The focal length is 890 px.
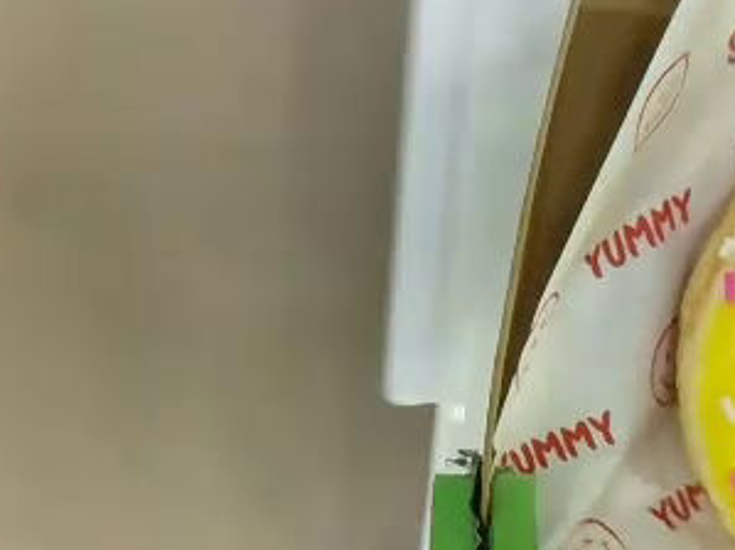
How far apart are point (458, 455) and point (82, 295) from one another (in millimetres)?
124

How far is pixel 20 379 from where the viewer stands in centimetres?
27.8

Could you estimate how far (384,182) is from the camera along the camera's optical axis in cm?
25.0

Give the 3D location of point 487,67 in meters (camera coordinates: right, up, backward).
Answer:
(0.031, 0.054, -0.228)

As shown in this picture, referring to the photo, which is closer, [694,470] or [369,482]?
[694,470]

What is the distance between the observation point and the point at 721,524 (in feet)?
0.524

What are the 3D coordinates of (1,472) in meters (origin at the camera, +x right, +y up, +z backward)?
(-0.128, -0.067, -0.290)

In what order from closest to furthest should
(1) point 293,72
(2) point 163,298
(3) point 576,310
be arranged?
(3) point 576,310 < (1) point 293,72 < (2) point 163,298

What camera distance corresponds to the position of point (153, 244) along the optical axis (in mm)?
260

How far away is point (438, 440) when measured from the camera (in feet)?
0.846

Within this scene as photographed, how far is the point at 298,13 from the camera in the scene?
0.236m

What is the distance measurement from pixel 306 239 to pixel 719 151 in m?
0.134

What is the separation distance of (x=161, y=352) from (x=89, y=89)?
0.082 metres

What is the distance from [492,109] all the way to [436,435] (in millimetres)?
93

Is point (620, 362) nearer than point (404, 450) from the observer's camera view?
Yes

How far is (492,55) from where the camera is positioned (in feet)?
0.745

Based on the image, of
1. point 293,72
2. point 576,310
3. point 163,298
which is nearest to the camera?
point 576,310

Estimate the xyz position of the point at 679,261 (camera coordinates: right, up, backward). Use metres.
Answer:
(0.055, 0.003, -0.153)

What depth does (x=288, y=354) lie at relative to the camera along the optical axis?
26.9cm

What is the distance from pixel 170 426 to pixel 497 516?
171mm

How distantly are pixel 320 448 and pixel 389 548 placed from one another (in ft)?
0.143

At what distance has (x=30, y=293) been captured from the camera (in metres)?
0.268
